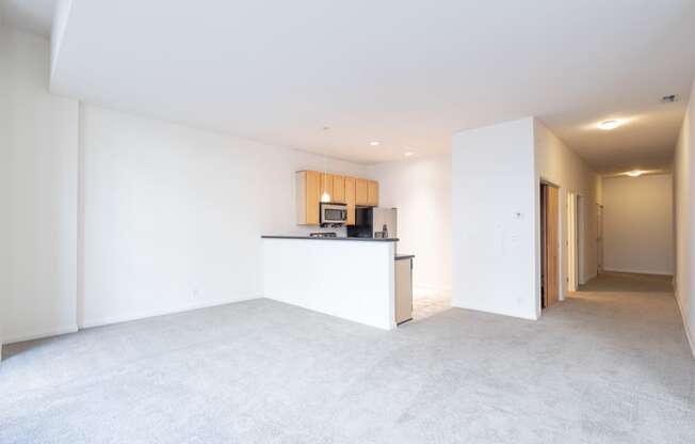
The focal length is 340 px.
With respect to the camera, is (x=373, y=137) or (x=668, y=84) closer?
(x=668, y=84)

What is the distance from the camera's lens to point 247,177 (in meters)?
5.76

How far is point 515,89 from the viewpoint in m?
3.61

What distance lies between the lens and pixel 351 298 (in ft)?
14.7

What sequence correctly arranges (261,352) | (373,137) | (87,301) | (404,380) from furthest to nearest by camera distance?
(373,137) > (87,301) > (261,352) > (404,380)

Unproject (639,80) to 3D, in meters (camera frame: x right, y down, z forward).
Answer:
(2.93, -1.42, 3.43)

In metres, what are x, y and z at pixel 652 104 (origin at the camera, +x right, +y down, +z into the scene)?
(3.66, -1.41, 4.09)

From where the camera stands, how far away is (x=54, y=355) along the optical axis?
320 centimetres

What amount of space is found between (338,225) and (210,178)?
9.24 feet

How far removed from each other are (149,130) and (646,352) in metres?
6.27

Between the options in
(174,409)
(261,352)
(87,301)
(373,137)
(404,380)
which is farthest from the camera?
(373,137)

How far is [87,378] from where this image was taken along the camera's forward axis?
2732 mm

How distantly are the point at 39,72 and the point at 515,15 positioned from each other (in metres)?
4.76

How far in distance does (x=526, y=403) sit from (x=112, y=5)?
12.8 feet

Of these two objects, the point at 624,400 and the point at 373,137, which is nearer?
the point at 624,400

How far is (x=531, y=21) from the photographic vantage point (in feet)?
7.97

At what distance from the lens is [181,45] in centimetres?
278

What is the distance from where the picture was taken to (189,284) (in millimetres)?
5016

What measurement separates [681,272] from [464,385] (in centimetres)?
472

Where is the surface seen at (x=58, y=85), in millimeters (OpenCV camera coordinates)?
(-3076, -1444, 3627)

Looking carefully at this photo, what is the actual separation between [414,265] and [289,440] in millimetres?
5483

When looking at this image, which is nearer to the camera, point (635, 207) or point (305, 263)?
point (305, 263)

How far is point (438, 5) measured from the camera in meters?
2.25
